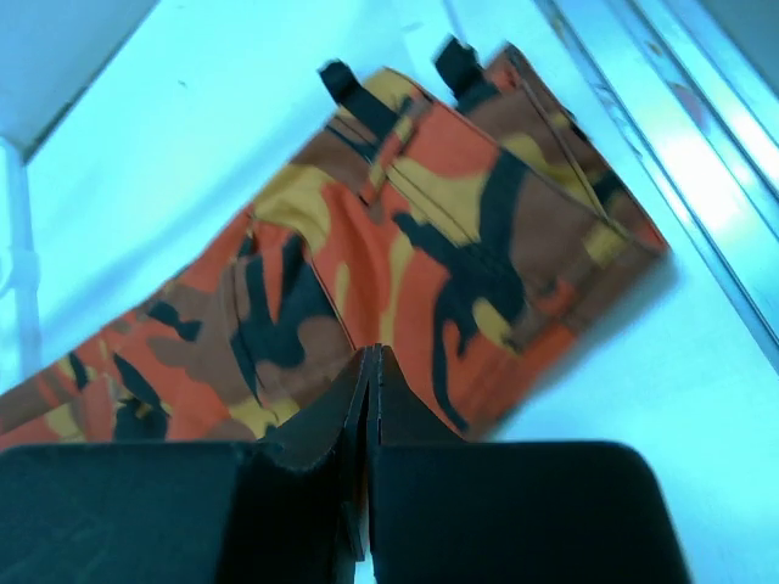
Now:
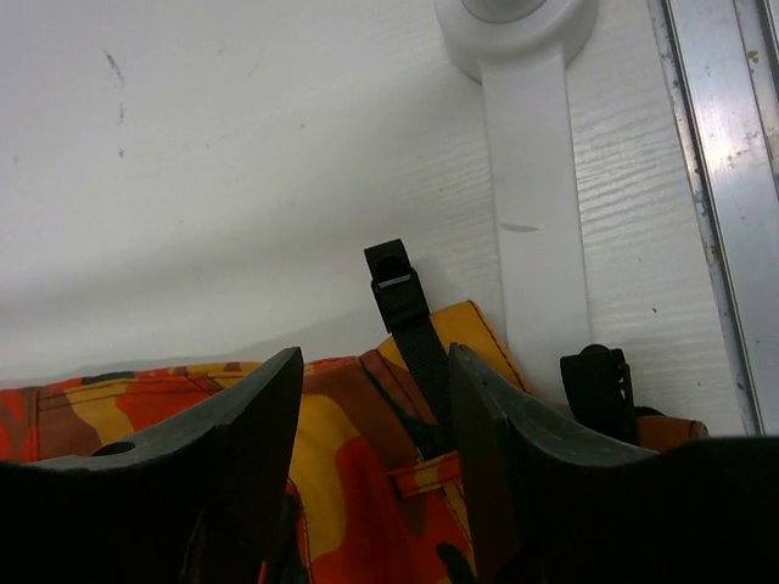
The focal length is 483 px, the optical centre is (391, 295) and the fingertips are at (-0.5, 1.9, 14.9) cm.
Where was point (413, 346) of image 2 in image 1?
[354, 102]
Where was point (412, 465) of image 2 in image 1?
[368, 177]
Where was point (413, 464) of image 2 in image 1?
[369, 175]
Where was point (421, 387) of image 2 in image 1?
[365, 123]
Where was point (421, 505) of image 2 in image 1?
[379, 200]
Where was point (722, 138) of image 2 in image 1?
out of view
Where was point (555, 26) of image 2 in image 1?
out of view
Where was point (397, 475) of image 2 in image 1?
[362, 192]
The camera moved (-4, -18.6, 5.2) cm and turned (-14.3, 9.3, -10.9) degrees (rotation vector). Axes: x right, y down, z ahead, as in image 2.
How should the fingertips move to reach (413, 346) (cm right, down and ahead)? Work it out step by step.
Same point in image 1: (354, 102)
Lens distortion: small
Corrected for the turn = (354, 102) rotated by (14.3, -9.3, 10.9) degrees = (319, -76)
Disparity in y = -76 - 346 = -422 px
Pixels from centre = -76 - 295 = -371 px
Depth = (focal length · move down - pixels from centre · move ahead) / disparity = (483 · (-18.6) - (-371) · 5.2) / (-422) = (-8983.8 - (-1929.2)) / (-422) = -7054.6 / (-422) = 16.7 cm
Right of the camera = (x - centre x) · depth / focal length = (413 - 391) · 16.7 / 483 = 0.8 cm
Down from the camera = (y - centre y) · depth / focal length = (346 - 295) · 16.7 / 483 = 1.8 cm
From the fingertips = (right, down, depth) - fingertips = (0.8, 1.8, 16.7) - (-0.5, 1.9, 14.9) = (1.3, -0.1, 1.8) cm
Between the fingers? maybe
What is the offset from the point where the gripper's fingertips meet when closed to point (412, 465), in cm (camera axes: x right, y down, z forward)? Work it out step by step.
Same point in image 1: (368, 177)
Lens distortion: small
Corrected for the turn = (368, 177) rotated by (14.3, -9.3, 10.9) degrees = (320, 24)
Disparity in y = 24 - 465 = -441 px
Pixels from centre = 24 - 295 = -271 px
Depth = (focal length · move down - pixels from centre · move ahead) / disparity = (483 · (-18.6) - (-271) · 5.2) / (-441) = (-8983.8 - (-1409.2)) / (-441) = -7574.6 / (-441) = 17.2 cm
Right of the camera = (x - centre x) · depth / focal length = (412 - 391) · 17.2 / 483 = 0.7 cm
Down from the camera = (y - centre y) · depth / focal length = (465 - 295) · 17.2 / 483 = 6.1 cm
From the fingertips = (right, down, depth) - fingertips = (0.7, 6.1, 17.2) - (-0.5, 1.9, 14.9) = (1.2, 4.2, 2.3) cm
Between the fingers? no
